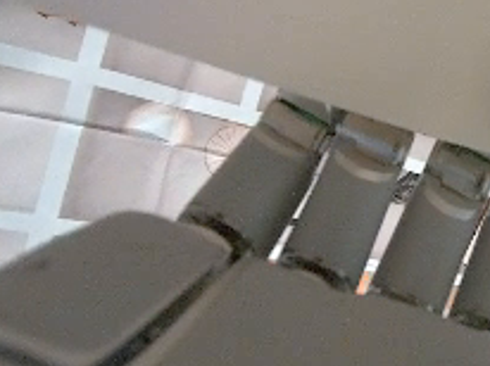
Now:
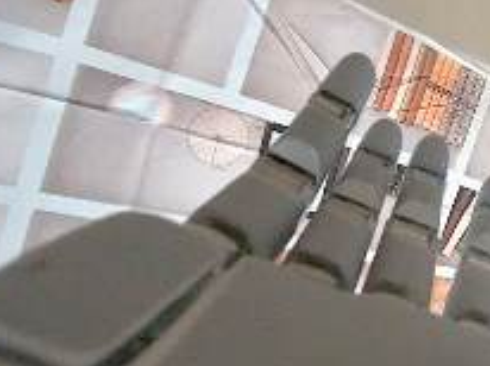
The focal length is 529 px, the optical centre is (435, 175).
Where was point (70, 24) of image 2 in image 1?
[85, 48]
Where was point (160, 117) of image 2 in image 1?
[177, 137]
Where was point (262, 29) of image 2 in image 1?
hidden
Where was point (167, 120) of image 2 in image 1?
[184, 139]
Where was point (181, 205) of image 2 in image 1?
hidden
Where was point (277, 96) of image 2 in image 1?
hidden
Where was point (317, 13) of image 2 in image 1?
hidden
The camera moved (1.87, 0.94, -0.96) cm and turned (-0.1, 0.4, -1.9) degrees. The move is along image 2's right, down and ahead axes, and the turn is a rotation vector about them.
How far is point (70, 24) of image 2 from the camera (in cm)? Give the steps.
Match in image 1: (85, 48)
Lens distortion: small, but non-square pixels can throw off triangulation
Depth by eye ~ 49.1 cm
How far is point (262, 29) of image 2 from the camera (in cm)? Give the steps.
Match in image 1: hidden, so can't triangulate
Depth by eye ~ 59.1 cm
